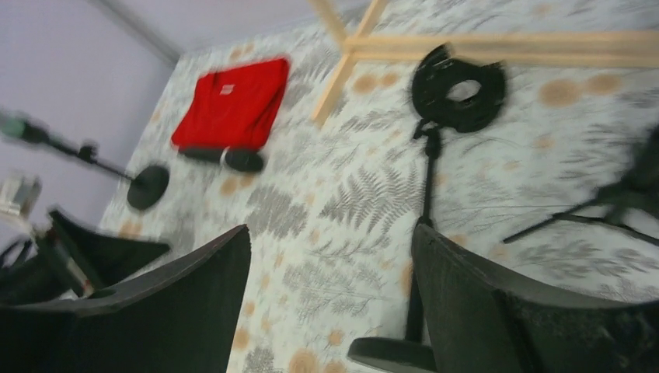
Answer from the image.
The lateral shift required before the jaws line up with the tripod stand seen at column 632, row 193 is 21.4 cm right.
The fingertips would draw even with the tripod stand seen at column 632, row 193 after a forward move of 6.8 cm.
